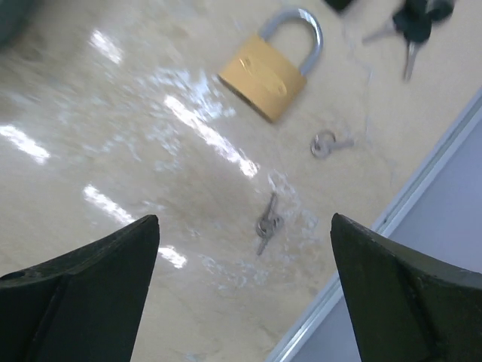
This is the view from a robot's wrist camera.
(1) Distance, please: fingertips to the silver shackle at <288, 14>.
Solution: roughly 22.4 cm
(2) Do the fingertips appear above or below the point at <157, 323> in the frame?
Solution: In the frame, the fingertips are above the point at <157, 323>.
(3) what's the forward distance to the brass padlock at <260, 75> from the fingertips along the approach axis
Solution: I'd say 16.3 cm.
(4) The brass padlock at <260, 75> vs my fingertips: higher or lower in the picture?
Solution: The brass padlock at <260, 75> is higher in the picture.
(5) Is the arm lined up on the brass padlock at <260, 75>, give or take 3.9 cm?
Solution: yes
